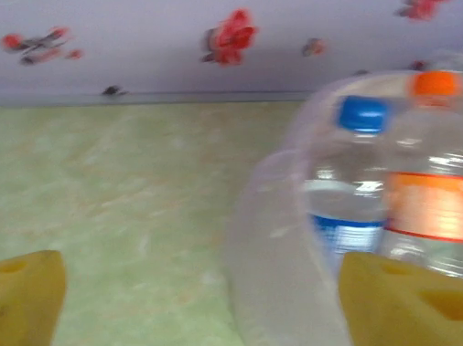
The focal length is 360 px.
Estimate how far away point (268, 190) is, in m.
0.237
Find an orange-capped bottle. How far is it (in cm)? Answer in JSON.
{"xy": [436, 162], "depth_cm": 24.6}
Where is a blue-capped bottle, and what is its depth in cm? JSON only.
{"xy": [344, 185], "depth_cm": 24.2}
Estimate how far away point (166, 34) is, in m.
0.572
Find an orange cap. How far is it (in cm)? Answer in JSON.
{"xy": [429, 82], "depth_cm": 24.9}
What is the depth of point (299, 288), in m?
0.218
